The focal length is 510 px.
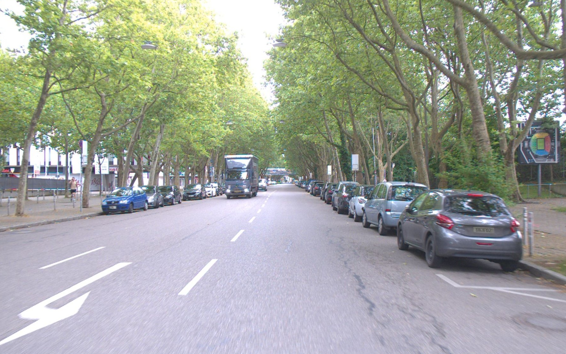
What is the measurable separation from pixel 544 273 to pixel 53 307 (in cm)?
810

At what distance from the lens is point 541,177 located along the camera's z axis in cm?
3481

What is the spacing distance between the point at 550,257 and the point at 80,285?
8.79m

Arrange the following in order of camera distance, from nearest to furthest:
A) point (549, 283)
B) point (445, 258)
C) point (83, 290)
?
1. point (83, 290)
2. point (549, 283)
3. point (445, 258)

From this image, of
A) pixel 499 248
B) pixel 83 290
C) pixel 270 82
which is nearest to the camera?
pixel 83 290

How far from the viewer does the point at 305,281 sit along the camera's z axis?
7.83m

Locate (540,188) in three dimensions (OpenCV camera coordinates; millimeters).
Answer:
(17639, 752, 34786)

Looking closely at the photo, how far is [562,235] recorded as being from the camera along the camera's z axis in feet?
45.1

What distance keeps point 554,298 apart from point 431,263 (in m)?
2.80

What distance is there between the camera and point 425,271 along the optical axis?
9167 millimetres

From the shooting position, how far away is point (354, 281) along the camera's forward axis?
790 cm

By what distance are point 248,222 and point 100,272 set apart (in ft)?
37.0

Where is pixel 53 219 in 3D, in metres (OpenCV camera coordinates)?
(-10.32, 1.83, 23.27)

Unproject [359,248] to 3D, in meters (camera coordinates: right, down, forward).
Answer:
(1.81, 1.60, 12.09)

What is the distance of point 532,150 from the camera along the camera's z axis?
34718 mm

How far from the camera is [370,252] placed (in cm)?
1147

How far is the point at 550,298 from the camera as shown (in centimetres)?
726

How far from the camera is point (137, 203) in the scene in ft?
96.0

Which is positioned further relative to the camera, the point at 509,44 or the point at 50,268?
the point at 509,44

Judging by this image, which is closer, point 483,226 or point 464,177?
point 483,226

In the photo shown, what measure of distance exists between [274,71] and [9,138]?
2109cm

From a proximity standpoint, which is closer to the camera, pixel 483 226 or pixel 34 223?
pixel 483 226

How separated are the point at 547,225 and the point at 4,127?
1297 inches
